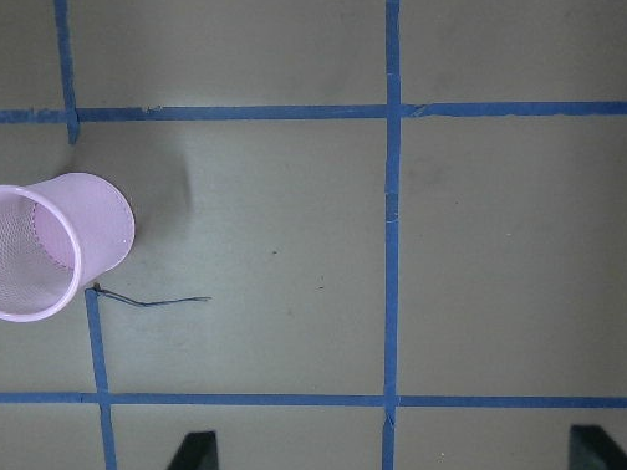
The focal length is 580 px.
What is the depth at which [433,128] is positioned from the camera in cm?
43.2

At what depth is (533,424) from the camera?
18.91 inches

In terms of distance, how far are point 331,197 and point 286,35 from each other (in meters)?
0.12

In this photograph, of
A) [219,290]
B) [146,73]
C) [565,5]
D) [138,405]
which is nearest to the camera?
[565,5]

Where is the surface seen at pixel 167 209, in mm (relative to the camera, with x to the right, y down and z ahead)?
(-115, -20, 466)

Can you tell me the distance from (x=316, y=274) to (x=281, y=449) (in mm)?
164

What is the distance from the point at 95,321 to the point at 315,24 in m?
0.30

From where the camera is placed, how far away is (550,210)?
1.435 feet

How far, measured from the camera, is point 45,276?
44.7 cm

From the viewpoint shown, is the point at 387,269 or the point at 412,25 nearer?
the point at 412,25

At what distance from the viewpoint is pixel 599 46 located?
1.335 ft

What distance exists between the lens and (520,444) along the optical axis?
0.48 metres

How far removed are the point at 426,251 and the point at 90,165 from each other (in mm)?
272

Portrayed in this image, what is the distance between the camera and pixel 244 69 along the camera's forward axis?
17.12 inches

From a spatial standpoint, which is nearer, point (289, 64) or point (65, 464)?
point (289, 64)

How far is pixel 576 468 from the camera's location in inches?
5.38

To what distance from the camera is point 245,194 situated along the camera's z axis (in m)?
0.46

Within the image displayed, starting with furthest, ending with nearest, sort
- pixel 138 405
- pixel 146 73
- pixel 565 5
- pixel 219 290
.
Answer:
pixel 138 405 > pixel 219 290 > pixel 146 73 > pixel 565 5

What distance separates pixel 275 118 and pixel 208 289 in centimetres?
14.9

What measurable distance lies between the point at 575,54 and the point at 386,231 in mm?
190

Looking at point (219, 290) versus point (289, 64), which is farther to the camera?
point (219, 290)

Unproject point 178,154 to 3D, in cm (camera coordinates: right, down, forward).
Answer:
(-10.4, -6.2, 45.5)

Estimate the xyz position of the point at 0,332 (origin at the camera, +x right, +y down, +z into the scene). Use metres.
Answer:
(-0.265, 0.083, 0.506)
